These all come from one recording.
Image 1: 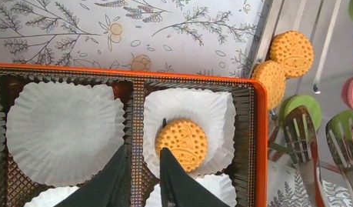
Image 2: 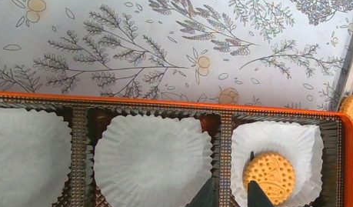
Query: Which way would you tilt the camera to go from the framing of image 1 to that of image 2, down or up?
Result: up
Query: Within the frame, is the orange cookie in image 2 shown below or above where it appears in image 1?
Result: below
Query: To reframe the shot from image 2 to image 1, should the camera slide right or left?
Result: right
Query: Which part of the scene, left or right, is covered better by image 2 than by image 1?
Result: left
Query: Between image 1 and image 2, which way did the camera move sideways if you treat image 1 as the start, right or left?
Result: left
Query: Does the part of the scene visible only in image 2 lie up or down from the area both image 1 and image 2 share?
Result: up
